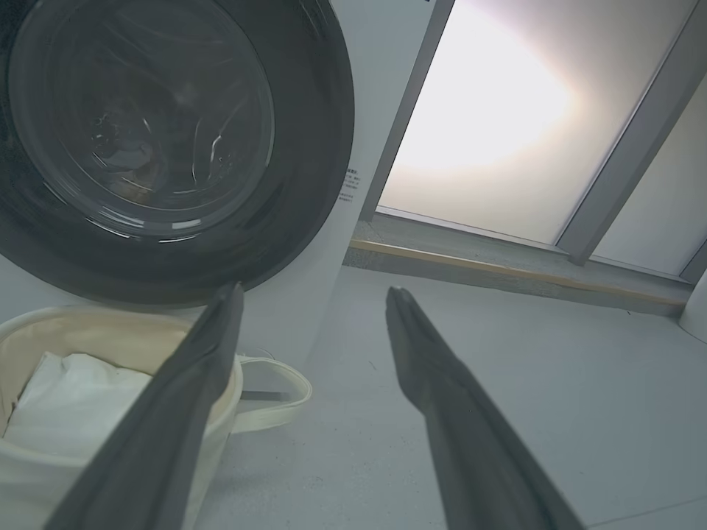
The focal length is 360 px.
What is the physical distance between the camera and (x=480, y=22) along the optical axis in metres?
1.435

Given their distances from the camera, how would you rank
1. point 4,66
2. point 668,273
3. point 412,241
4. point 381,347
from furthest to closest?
1. point 668,273
2. point 412,241
3. point 381,347
4. point 4,66

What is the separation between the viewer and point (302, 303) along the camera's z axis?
60.9 cm

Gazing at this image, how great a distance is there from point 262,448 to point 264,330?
0.206 m

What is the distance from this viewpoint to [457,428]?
0.212 feet

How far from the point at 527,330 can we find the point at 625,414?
387 millimetres

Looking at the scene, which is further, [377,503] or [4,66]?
[377,503]

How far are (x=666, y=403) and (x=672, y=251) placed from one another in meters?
1.522

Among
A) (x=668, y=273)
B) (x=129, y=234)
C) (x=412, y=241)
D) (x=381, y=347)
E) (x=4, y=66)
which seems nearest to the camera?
(x=4, y=66)

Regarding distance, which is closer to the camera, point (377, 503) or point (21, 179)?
point (21, 179)

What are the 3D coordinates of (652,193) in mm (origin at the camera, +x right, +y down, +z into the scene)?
(1618, -387, 2033)

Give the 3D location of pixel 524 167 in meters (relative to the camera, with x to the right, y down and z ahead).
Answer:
(0.843, -0.484, 1.845)

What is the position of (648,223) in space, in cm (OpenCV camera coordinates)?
(168.2, -23.9, 214.9)

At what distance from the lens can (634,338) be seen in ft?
5.516

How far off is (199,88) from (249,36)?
0.302 feet

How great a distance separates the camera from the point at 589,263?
2.179 meters

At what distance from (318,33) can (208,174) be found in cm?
22.9

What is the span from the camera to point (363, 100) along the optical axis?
46.3 cm

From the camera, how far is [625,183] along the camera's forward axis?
1.852 m

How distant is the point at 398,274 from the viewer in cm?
148.3

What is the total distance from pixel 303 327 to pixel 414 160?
125.9 centimetres

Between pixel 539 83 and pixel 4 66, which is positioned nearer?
pixel 4 66

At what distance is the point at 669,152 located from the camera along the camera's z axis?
1.902 m
